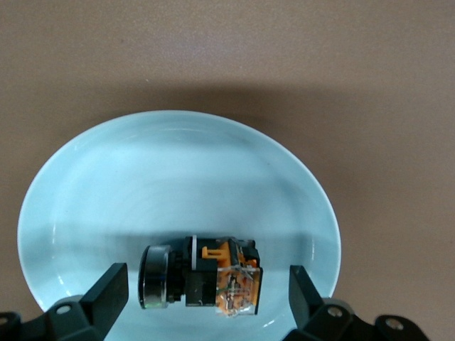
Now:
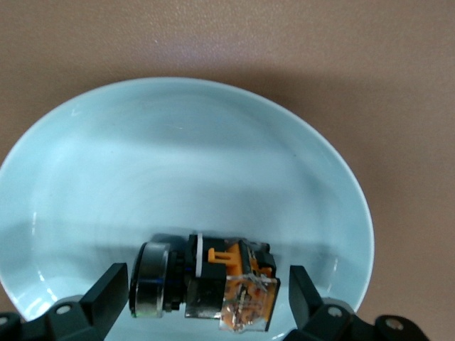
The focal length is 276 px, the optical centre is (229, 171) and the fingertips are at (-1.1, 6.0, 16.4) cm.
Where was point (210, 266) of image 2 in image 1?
[204, 261]
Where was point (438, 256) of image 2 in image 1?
[397, 240]
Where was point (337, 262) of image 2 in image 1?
[313, 252]
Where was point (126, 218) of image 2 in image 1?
[131, 225]
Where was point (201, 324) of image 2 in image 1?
[200, 311]
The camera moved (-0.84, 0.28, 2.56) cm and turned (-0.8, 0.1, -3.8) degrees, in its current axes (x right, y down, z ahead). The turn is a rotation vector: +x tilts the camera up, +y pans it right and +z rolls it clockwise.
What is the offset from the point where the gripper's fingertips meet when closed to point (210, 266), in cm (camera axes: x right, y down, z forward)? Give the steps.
Same point in image 1: (204, 261)
Lens distortion: small
Corrected for the turn = (204, 261) rotated by (0.8, -0.1, 3.8) degrees = (198, 255)
Parallax in x = 198 - 210 = -12 px
Pixels from centre = 198 - 229 = -31 px
Depth = (focal length * move right - pixels from centre * move ahead) / parallax = (276 * (-0.84) - (-31) * 2.56) / (-12) = (-231.84 - (-79.36)) / (-12) = -152.48 / (-12) = 12.7 cm
Right of the camera = (x - centre x) * depth / focal length = (210 - 229) * 12.7 / 276 = -0.9 cm
Down from the camera = (y - centre y) * depth / focal length = (266 - 171) * 12.7 / 276 = 4.4 cm
From the fingertips = (right, down, depth) - fingertips = (-0.9, 4.4, 12.7) - (-1.1, 6.0, 16.4) = (0.2, -1.6, -3.7) cm
Between the fingers? no
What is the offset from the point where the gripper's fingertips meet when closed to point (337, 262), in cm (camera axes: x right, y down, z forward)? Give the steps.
Same point in image 1: (313, 252)
Lens distortion: small
Corrected for the turn = (313, 252) rotated by (0.8, -0.1, 3.8) degrees = (307, 253)
Parallax in x = 307 - 337 = -30 px
Pixels from centre = 307 - 229 = 78 px
Depth = (focal length * move right - pixels from centre * move ahead) / parallax = (276 * (-0.84) - 78 * 2.56) / (-30) = (-231.84 - 199.68) / (-30) = -431.52 / (-30) = 14.4 cm
Right of the camera = (x - centre x) * depth / focal length = (337 - 229) * 14.4 / 276 = 5.6 cm
Down from the camera = (y - centre y) * depth / focal length = (262 - 171) * 14.4 / 276 = 4.7 cm
From the fingertips = (right, down, depth) - fingertips = (5.6, 4.7, 14.4) - (-1.1, 6.0, 16.4) = (6.7, -1.3, -2.0) cm
Between the fingers? no
